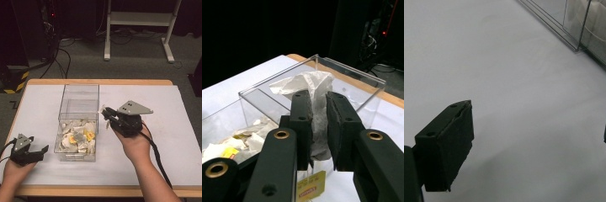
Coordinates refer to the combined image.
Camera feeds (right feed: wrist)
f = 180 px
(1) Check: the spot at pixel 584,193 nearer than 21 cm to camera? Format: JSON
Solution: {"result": true}
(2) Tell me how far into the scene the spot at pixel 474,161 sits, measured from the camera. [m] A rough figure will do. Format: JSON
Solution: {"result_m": 0.12}
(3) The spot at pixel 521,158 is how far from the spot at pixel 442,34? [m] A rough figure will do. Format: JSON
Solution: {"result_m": 0.17}
